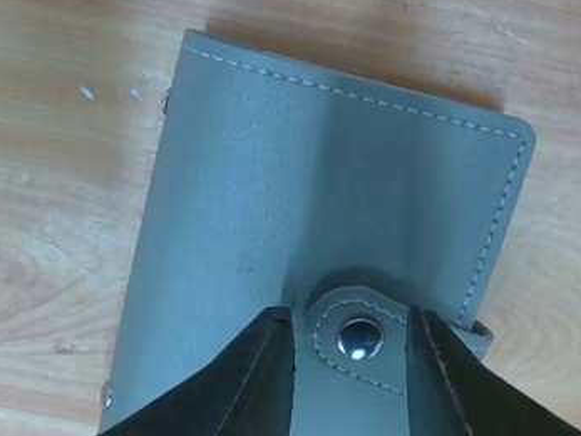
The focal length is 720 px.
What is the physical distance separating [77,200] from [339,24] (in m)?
0.07

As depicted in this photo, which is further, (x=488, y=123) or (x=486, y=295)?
(x=486, y=295)

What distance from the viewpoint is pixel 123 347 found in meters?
0.18

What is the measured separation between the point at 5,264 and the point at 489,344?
11.9 cm

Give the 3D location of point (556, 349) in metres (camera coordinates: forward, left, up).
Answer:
(0.177, -0.068, -0.033)

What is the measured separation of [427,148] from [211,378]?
0.07m

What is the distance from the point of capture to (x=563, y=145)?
0.16 m

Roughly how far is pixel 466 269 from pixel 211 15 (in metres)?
0.08

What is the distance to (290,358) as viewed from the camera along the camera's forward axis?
0.14 m

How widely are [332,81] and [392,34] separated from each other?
1.8 centimetres

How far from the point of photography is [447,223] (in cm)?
15.6

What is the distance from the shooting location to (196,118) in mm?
155

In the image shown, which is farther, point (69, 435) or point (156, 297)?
point (69, 435)

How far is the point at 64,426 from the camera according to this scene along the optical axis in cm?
19.2

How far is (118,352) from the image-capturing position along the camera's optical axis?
180 mm

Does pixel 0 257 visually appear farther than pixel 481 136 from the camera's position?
Yes

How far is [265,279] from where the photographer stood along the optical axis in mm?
162

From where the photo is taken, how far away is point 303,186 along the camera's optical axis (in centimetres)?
15.5

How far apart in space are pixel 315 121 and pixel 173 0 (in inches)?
1.59

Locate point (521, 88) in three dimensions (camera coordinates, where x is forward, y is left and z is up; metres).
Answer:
(0.158, -0.052, 0.029)

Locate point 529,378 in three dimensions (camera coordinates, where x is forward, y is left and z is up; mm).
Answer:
(179, -62, -41)
